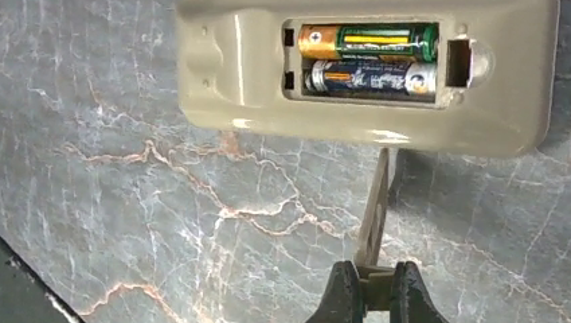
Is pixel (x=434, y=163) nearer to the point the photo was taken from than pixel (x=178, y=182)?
Yes.
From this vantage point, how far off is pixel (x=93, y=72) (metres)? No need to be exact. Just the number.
0.28
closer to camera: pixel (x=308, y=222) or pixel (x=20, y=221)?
pixel (x=308, y=222)
